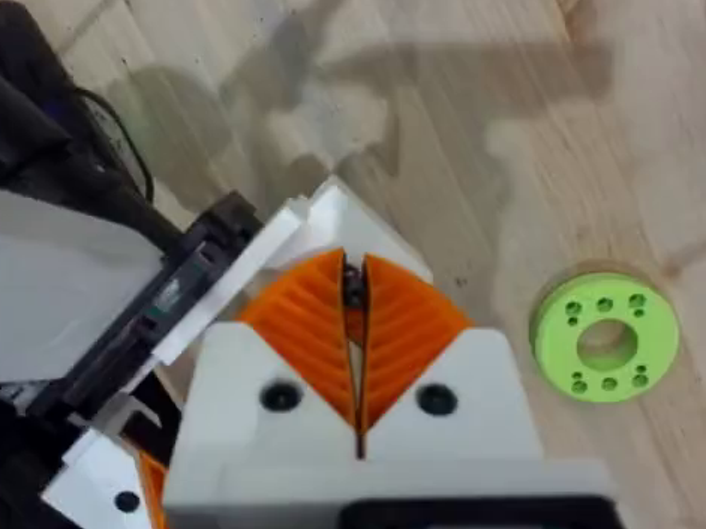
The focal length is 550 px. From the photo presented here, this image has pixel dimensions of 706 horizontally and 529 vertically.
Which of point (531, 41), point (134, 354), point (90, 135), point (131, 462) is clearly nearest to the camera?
point (134, 354)

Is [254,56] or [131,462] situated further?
[254,56]

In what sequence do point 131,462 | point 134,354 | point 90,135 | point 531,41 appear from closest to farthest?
point 134,354
point 131,462
point 531,41
point 90,135

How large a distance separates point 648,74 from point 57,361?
1.109 ft

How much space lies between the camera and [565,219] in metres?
0.354

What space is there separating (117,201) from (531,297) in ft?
0.900

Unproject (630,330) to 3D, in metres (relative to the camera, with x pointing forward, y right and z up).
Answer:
(0.364, 0.182, -0.043)

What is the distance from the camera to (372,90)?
339 mm

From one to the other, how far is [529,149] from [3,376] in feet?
0.980

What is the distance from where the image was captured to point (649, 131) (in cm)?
33.2

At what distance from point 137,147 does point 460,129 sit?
21.3 centimetres

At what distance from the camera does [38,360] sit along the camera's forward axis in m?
0.173

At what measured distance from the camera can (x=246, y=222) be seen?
0.206 meters

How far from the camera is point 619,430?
401 mm

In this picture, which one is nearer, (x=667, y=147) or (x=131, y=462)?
(x=131, y=462)

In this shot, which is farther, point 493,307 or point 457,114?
point 493,307

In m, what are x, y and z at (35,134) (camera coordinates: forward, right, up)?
(0.189, -0.111, 0.046)

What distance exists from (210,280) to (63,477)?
0.358ft

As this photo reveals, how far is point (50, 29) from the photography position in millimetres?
344

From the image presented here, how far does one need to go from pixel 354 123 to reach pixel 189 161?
0.372 ft

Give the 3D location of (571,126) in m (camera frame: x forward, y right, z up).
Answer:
(0.336, 0.133, 0.084)

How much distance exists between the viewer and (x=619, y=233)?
13.94 inches

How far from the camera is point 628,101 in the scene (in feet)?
1.076
